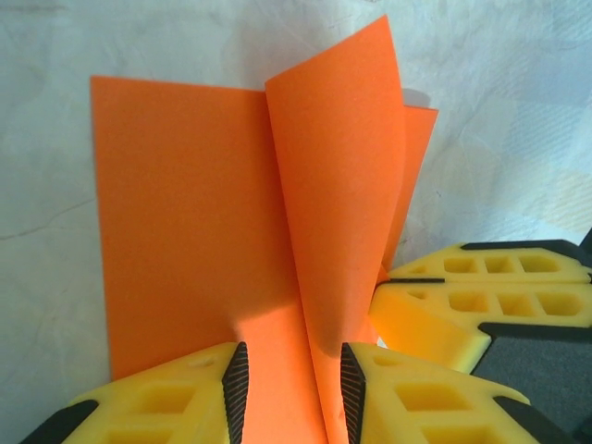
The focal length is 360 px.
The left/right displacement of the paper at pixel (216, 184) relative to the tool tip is 1.5 cm to the left.
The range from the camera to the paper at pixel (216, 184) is 7.2 cm.
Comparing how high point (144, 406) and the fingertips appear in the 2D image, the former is lower.
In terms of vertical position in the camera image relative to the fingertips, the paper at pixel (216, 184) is further up.
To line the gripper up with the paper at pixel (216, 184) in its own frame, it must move 4.8 cm up.
